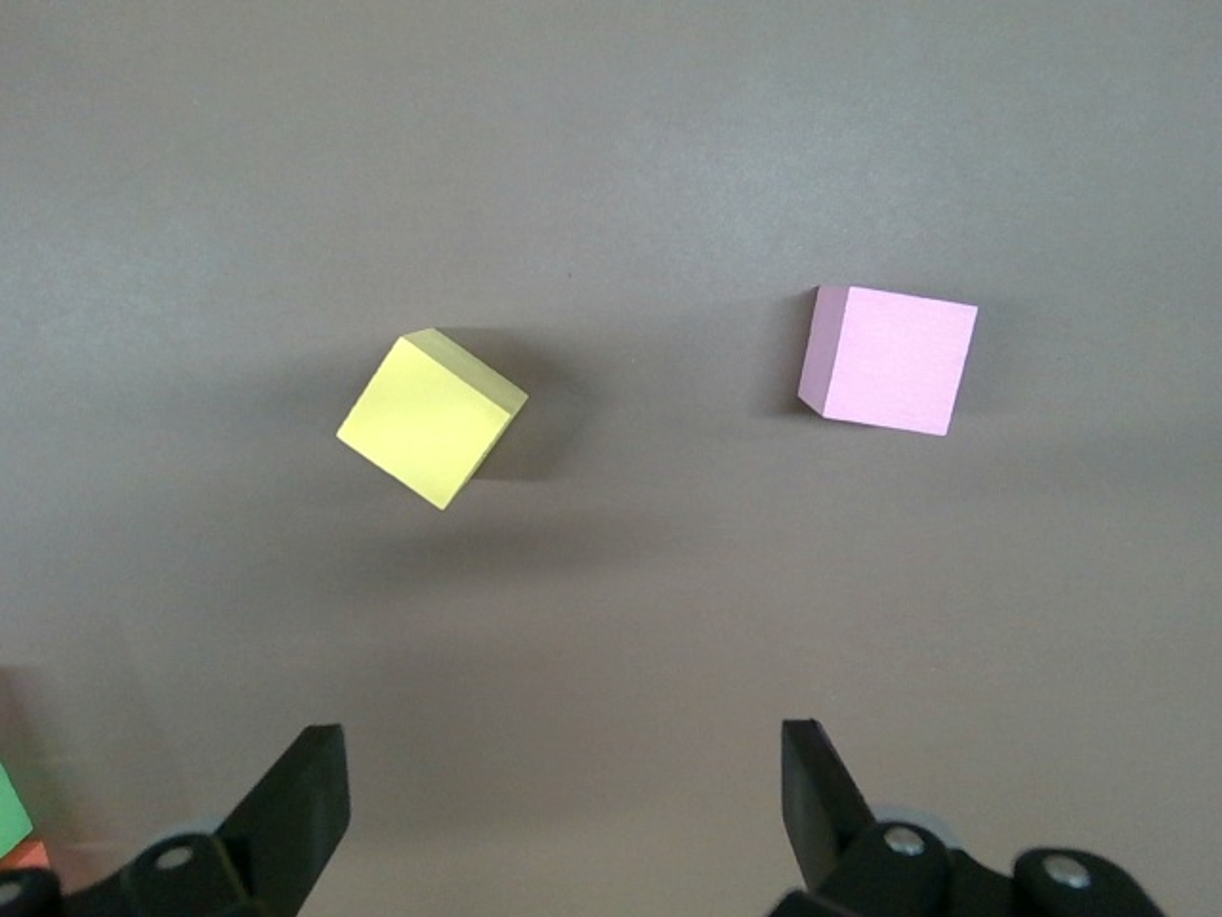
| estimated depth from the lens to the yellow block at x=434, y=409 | 34.9 centimetres |
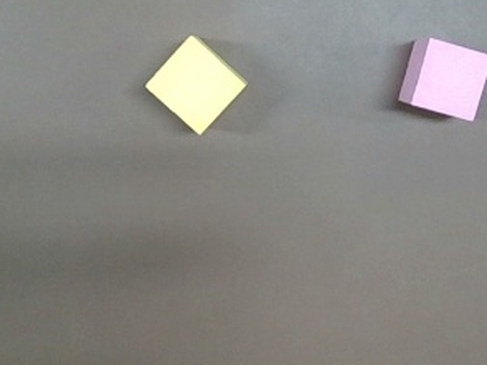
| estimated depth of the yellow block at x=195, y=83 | 55.0 centimetres |
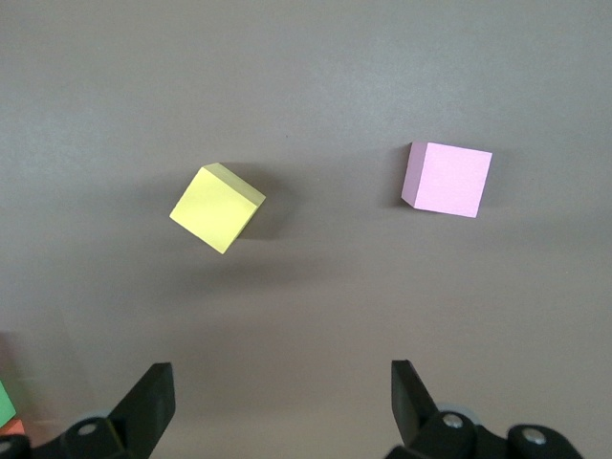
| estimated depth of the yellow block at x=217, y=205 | 34.8 centimetres |
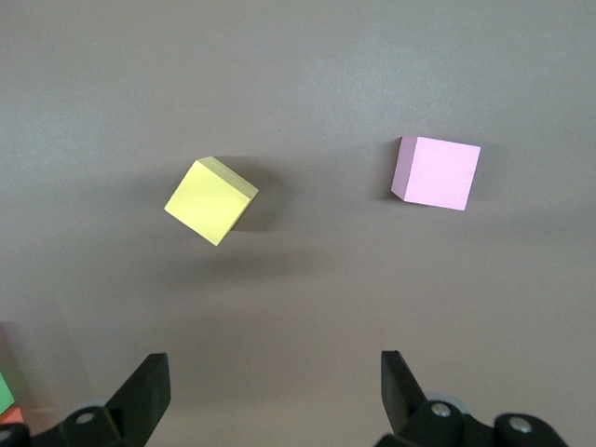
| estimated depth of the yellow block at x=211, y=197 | 34.5 centimetres |
